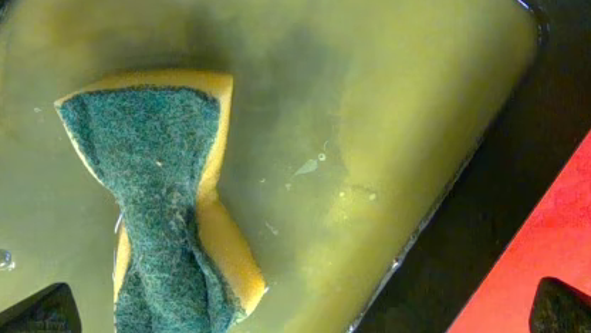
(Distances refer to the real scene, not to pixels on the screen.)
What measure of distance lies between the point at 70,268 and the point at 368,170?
12.1 centimetres

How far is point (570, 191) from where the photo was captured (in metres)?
0.206

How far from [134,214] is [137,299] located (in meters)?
0.030

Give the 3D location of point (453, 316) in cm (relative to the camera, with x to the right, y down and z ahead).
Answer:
(5.7, 5.3, 16.5)

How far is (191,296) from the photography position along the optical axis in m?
0.157

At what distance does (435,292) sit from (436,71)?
0.086 metres

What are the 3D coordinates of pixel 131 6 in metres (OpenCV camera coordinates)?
(-0.056, -0.055, 0.157)

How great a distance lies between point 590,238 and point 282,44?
0.561 feet

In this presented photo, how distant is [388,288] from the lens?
0.655 feet

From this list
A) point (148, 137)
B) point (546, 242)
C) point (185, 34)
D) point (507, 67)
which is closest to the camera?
point (148, 137)

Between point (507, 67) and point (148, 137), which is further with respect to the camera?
point (507, 67)

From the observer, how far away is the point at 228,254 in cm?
16.8

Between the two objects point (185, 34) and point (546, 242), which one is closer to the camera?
point (185, 34)

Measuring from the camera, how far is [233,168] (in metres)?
0.178

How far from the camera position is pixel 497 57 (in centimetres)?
18.3

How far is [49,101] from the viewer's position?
6.35 inches

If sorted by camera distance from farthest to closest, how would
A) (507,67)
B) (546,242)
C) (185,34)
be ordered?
1. (546,242)
2. (507,67)
3. (185,34)

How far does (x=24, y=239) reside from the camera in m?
0.173

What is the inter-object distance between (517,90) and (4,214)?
0.203 metres

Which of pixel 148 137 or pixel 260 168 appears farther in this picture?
pixel 260 168

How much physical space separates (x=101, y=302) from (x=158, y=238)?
0.055 m

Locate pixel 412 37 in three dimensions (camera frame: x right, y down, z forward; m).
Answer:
(0.046, -0.050, 0.175)

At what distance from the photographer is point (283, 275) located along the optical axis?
0.194 meters
